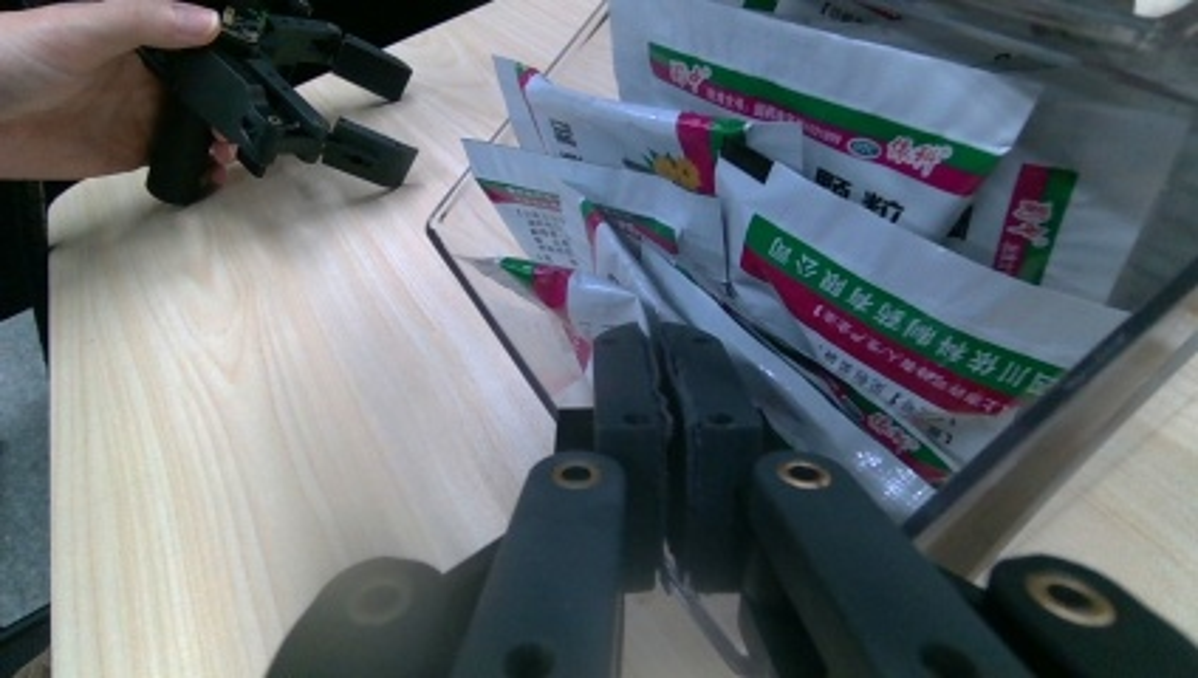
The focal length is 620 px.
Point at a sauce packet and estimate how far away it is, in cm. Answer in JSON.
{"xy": [914, 120], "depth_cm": 8.5}
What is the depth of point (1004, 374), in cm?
9.2
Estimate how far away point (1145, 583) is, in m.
0.15
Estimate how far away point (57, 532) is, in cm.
21.1
